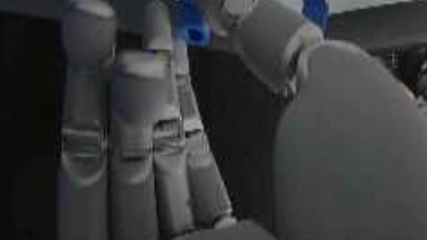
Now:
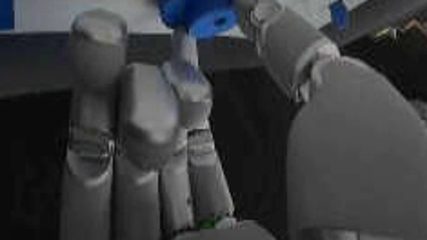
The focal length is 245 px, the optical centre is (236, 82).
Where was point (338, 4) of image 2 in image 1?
out of view
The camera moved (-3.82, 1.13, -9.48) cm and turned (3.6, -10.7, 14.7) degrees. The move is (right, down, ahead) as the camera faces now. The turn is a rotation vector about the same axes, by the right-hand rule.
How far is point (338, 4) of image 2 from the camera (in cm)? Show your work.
In image 1: out of view, so can't triangulate
Estimated depth ≈ 26.2 cm
